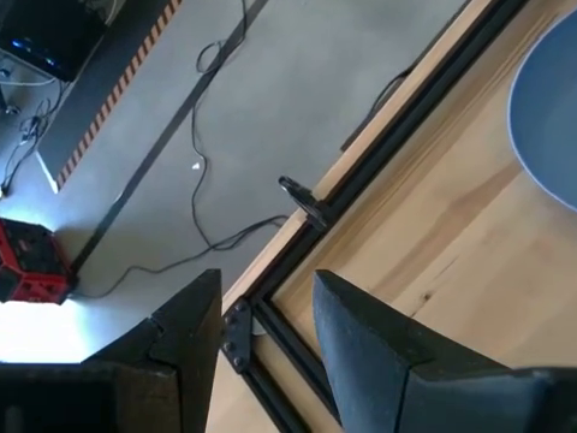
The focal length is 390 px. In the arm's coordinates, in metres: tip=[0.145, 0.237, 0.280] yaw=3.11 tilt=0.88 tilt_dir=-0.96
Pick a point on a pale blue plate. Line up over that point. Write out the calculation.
Pale blue plate: at (564, 98)
Spot straight below the gripper: (450, 326)
Gap right in the picture ≈ 0.114 m
Gap up in the picture ≈ 0.175 m
Picture right, in the arm's axes = (cos(yaw), sin(yaw)) = (cos(3.11), sin(3.11)) = (-1.000, 0.032)
Picture up, in the arm's axes = (-sin(yaw), cos(yaw)) = (-0.032, -1.000)
Move = gap right × picture right + gap up × picture up = 0.114 × (-1.000, 0.032) + 0.175 × (-0.032, -1.000) = (-0.120, -0.171) m
Target = tip + move = (0.145, 0.237) + (-0.120, -0.171) = (0.025, 0.066) m
Length of the move = √((-0.120)² + (-0.171)²) = 0.209 m
Lined up before the move (within 0.02 m)? 0.209 ≥ 0.02, so no
